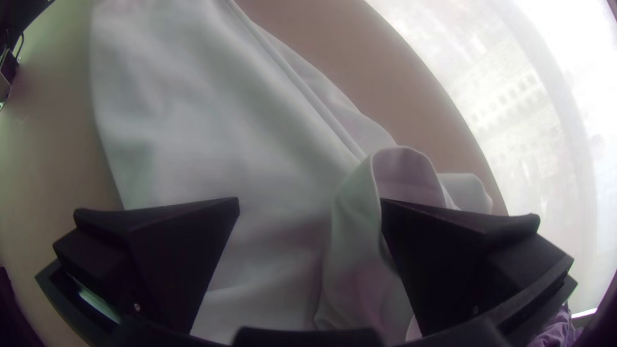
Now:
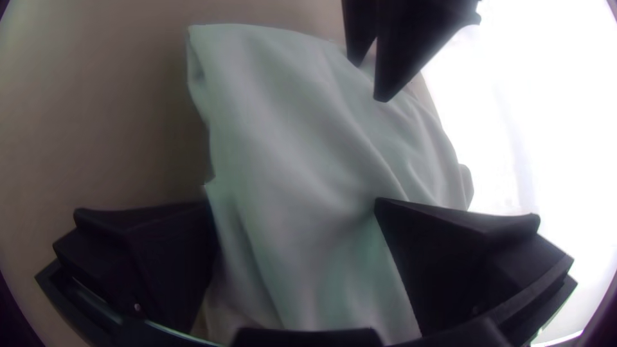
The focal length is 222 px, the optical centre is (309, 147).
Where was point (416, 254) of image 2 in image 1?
on the gripper
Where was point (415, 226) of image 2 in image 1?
on the gripper
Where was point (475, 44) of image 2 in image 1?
out of view
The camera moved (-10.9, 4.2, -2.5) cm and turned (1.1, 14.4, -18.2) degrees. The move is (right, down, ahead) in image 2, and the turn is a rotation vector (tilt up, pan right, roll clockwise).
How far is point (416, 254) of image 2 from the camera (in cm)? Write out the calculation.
Match in image 1: it moves with the camera, so can't triangulate
Estimated depth ≈ 6.6 cm
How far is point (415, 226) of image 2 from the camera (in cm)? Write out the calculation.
Match in image 1: it moves with the camera, so can't triangulate
Estimated depth ≈ 6.8 cm
